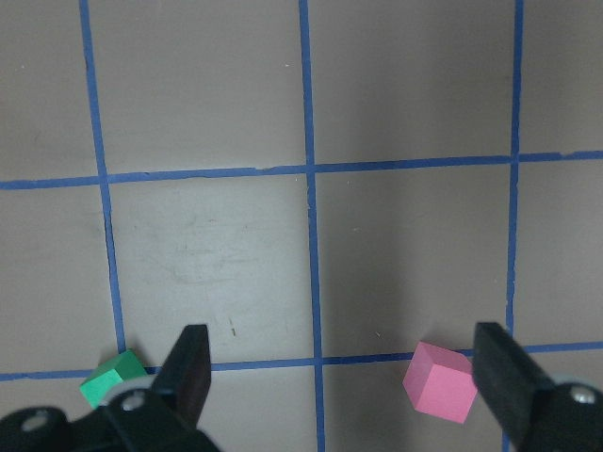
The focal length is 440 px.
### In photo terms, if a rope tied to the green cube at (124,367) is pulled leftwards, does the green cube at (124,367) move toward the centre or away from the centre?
away from the centre

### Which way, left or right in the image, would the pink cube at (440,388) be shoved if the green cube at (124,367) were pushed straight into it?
right

